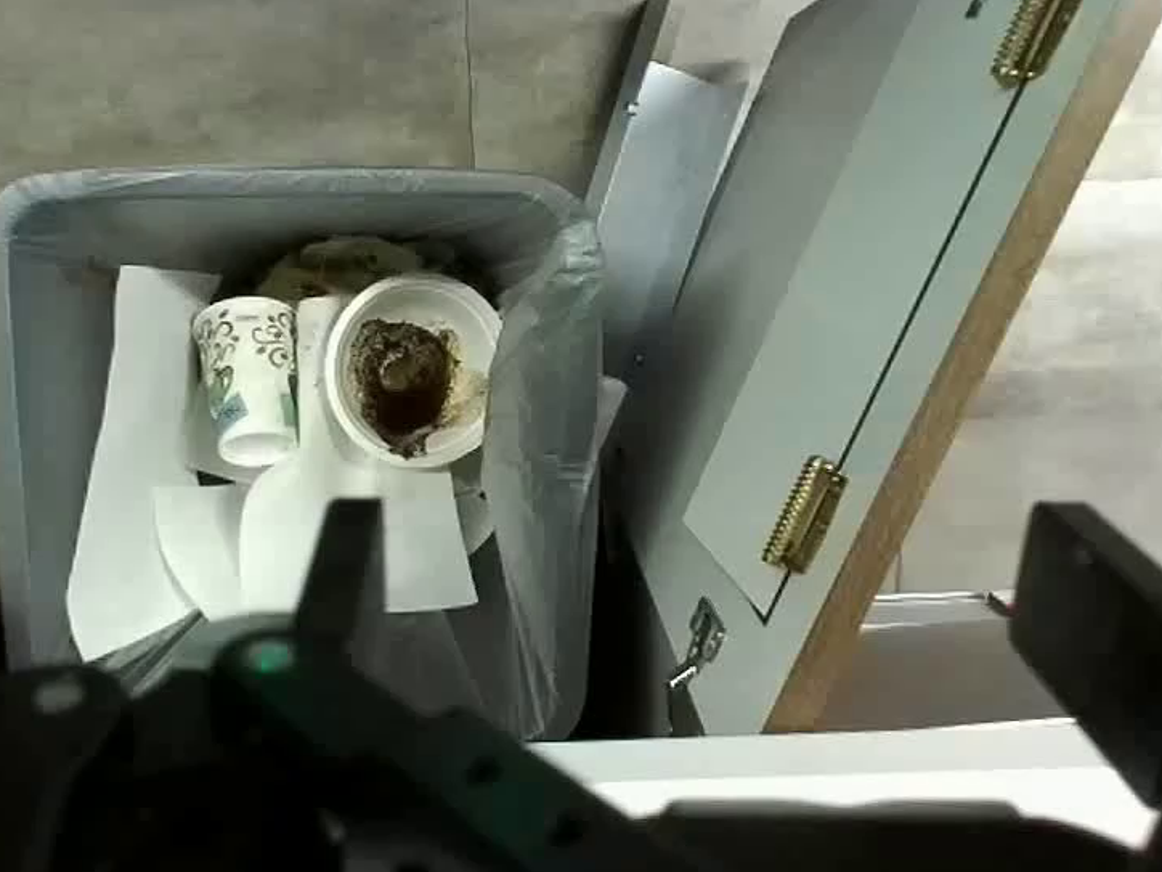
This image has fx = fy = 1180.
Suppose a robot drags the paper cup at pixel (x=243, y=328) a little to the left. Relative to the image, is that away from the centre or toward the centre? Away from the centre
With x increasing rightward, is the step dx from the image centre to the paper cup positive? No
